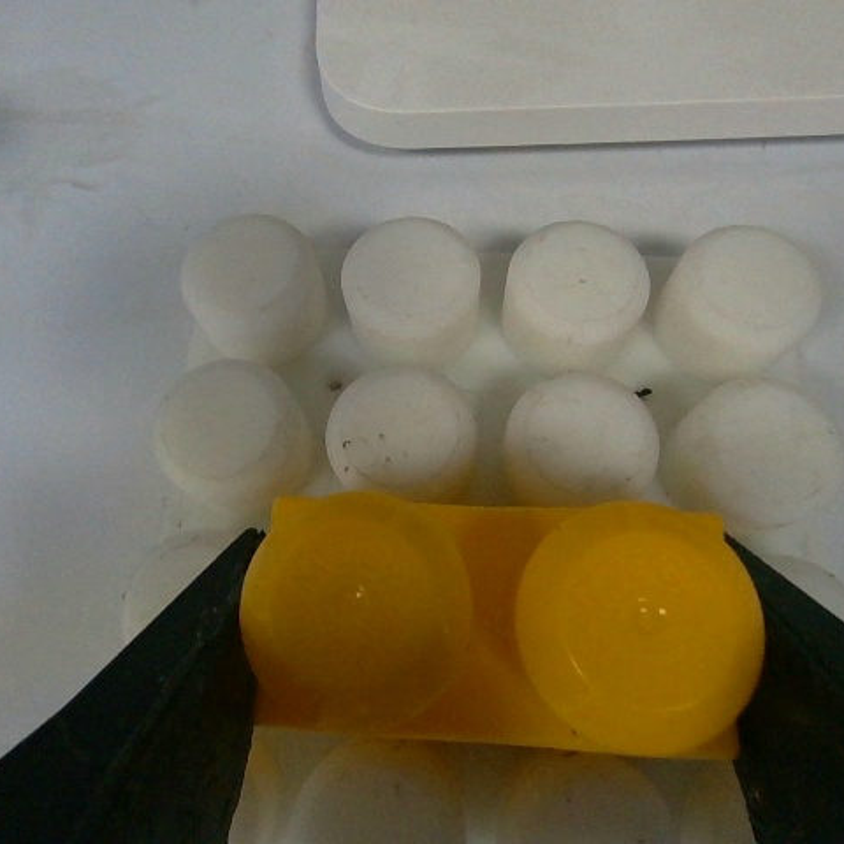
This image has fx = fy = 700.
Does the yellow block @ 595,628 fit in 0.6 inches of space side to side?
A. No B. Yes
A. No
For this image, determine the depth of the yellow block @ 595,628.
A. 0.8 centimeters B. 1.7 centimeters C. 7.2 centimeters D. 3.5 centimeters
C. 7.2 centimeters
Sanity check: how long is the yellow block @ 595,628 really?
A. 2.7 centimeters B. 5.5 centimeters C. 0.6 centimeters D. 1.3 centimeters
B. 5.5 centimeters
